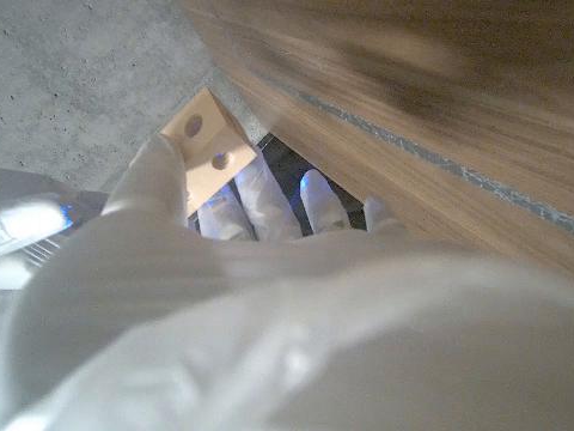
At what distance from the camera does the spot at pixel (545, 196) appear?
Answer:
Around 7.1 inches.
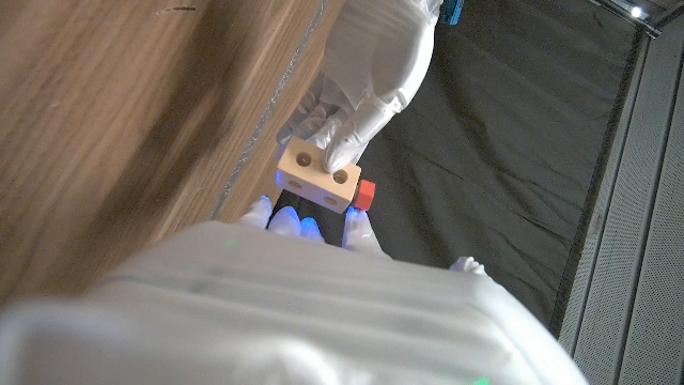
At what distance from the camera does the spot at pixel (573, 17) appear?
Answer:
Around 30.3 inches.
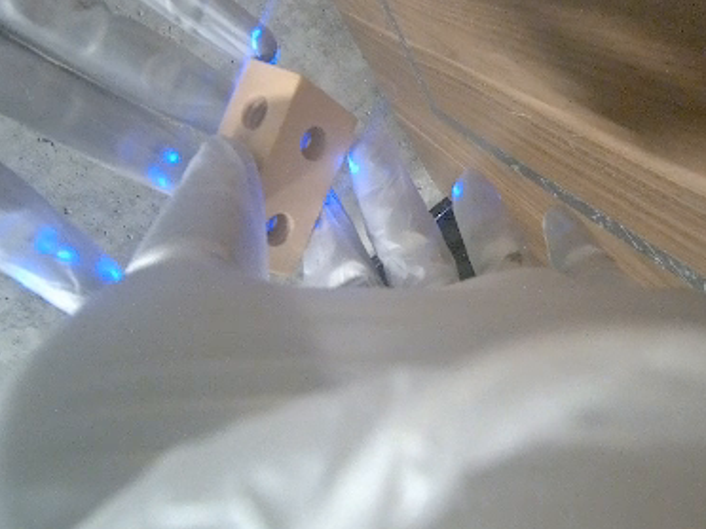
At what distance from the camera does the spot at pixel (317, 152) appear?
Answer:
Around 5.2 inches.
